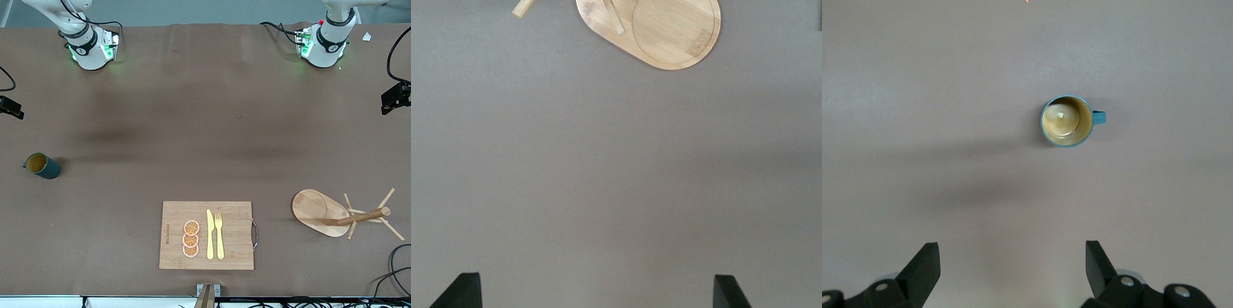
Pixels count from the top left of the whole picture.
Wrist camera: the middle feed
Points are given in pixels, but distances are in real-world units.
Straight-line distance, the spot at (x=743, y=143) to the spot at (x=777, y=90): 3.7 inches.
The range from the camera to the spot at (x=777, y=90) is 23.3 inches.
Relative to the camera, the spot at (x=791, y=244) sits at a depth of 25.4 inches.
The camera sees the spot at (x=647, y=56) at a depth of 22.8 inches.
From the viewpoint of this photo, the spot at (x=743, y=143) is 24.1 inches away.
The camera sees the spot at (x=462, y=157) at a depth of 25.1 inches.
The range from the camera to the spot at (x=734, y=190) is 24.8 inches.
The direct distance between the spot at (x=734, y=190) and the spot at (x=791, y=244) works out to 5.3 inches.
